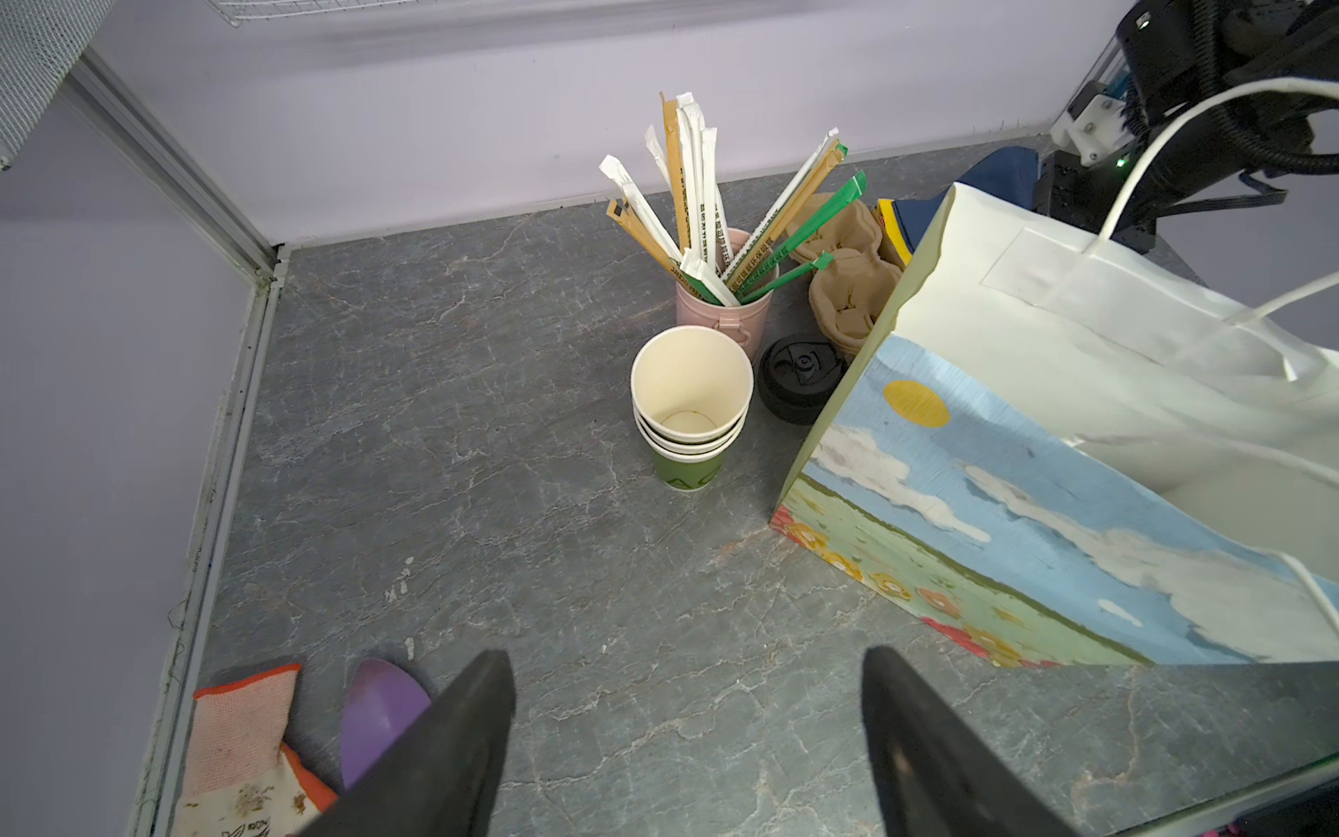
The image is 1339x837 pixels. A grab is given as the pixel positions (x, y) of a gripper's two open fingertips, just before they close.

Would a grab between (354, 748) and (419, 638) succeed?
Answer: No

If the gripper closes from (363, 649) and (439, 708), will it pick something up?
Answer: Yes

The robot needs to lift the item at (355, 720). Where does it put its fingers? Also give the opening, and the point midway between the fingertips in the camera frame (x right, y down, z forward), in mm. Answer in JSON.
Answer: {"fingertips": [[351, 669], [398, 746]], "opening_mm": 71, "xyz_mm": [-239, 215, 369]}

